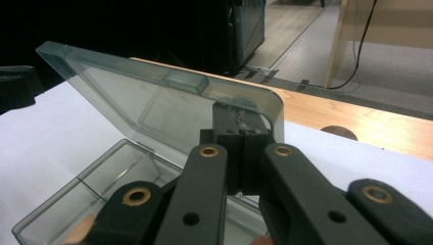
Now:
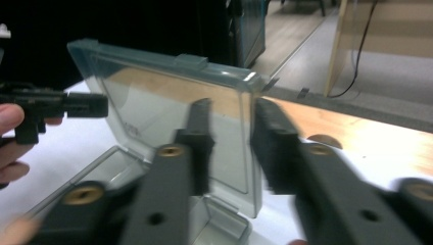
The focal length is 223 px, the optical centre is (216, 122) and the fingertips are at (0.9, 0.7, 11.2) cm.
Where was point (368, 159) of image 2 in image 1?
[387, 150]
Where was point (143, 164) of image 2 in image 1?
[155, 157]
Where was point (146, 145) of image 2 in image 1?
[155, 139]
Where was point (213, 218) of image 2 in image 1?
[230, 213]
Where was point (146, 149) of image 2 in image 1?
[156, 143]
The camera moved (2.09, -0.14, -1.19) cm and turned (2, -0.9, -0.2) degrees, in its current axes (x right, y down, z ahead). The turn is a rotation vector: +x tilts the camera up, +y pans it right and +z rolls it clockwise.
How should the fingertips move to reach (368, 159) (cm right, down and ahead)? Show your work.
Same point in image 1: (387, 150)
Lens distortion: small
Corrected for the turn = (387, 150) rotated by (-2, 0.9, 0.2) degrees = (393, 159)
Parallax in x = 393 - 368 = 25 px
Pixels from centre = 393 - 216 = 177 px
Depth = (focal length * move right - pixels from centre * move ahead) / parallax = (223 * 2.09 - 177 * (-1.19)) / 25 = (466.07 - (-210.63)) / 25 = 676.7 / 25 = 27.1 cm
Right of the camera: about 18.7 cm
Down from the camera: about 4.6 cm
Offset = (right, down, depth) - fingertips = (18.7, 4.6, 27.1) - (0.9, 0.7, 11.2) = (17.8, 3.9, 15.9) cm
Is that point where the fingertips would close? no
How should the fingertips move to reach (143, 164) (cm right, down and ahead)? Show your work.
Same point in image 1: (155, 157)
Lens distortion: small
Corrected for the turn = (155, 157) rotated by (-2, 0.9, 0.2) degrees = (158, 165)
Parallax in x = 158 - 143 = 15 px
Pixels from centre = 158 - 216 = -58 px
Depth = (focal length * move right - pixels from centre * move ahead) / parallax = (223 * 2.09 - (-58) * (-1.19)) / 15 = (466.07 - 69.02) / 15 = 397.05 / 15 = 26.5 cm
Right of the camera = (x - centre x) * depth / focal length = (143 - 216) * 26.5 / 223 = -8.7 cm
Down from the camera = (y - centre y) * depth / focal length = (164 - 122) * 26.5 / 223 = 5.0 cm
Offset = (right, down, depth) - fingertips = (-8.7, 5.0, 26.5) - (0.9, 0.7, 11.2) = (-9.6, 4.3, 15.3) cm
Is that point where the fingertips would close? no
